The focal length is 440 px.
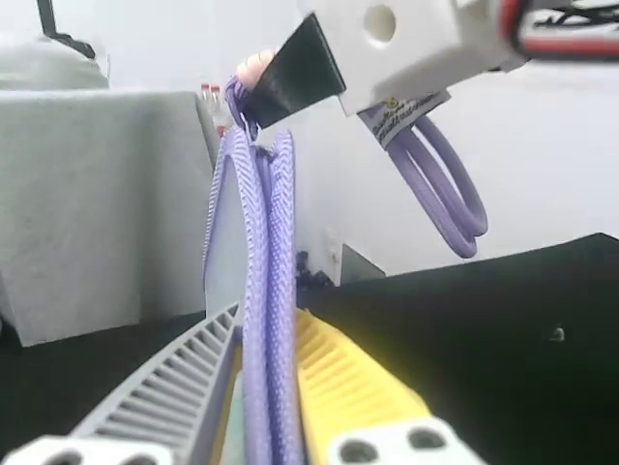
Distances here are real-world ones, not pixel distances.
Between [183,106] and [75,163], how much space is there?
0.495 ft

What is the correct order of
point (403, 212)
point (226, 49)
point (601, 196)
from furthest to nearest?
1. point (226, 49)
2. point (403, 212)
3. point (601, 196)

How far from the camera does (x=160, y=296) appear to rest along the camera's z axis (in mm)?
594

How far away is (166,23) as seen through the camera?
6.095 ft

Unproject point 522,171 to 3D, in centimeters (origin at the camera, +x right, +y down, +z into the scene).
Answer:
(42.9, -10.4, 84.5)

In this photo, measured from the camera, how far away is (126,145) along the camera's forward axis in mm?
534

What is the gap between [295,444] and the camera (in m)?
0.10

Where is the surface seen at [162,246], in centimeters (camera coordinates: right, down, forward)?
(-18.0, 2.7, 58.3)

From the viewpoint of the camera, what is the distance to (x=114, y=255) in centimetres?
54.2

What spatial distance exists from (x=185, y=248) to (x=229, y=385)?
0.51 meters

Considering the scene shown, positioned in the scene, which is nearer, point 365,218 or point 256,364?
point 256,364

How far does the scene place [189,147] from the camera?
582mm

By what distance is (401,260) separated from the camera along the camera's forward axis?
127.7 cm

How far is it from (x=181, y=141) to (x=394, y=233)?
847 mm

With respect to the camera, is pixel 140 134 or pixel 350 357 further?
pixel 140 134

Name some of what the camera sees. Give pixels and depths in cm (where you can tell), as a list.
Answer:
- pouch (255, 292): 11.5 cm
- small white tag (406, 115)

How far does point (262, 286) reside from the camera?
0.380ft

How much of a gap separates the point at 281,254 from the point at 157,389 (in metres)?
0.05
